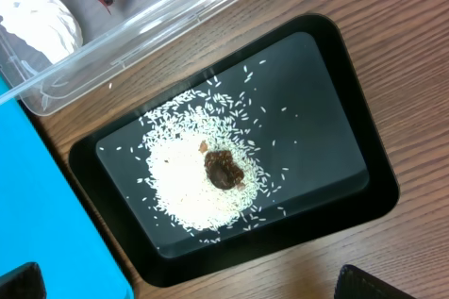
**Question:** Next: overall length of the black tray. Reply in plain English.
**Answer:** 11.2 inches or so.

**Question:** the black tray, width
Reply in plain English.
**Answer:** About 7.8 inches, judging by the image.

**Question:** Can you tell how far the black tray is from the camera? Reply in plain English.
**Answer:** Maybe 12.2 inches.

